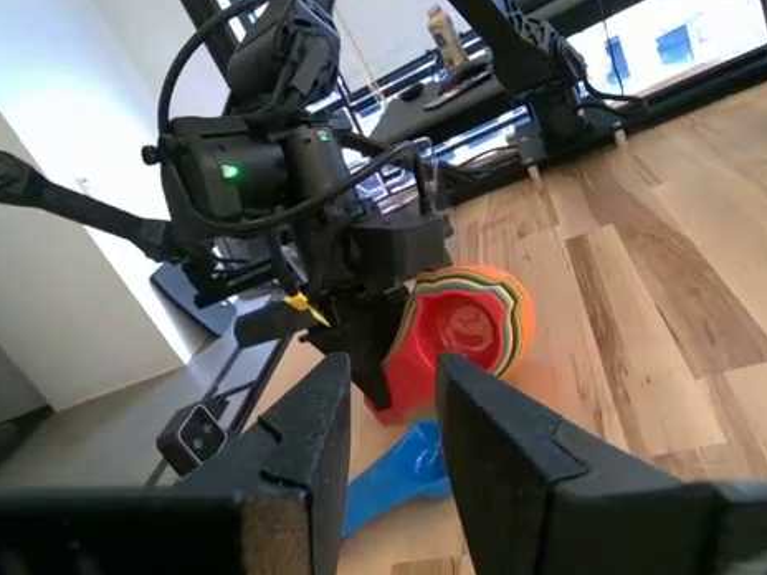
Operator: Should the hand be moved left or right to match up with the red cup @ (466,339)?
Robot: right
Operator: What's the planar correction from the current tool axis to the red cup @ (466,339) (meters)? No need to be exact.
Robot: right 0.07 / down 0.11
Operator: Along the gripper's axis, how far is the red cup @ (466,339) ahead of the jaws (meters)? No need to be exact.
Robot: 0.23
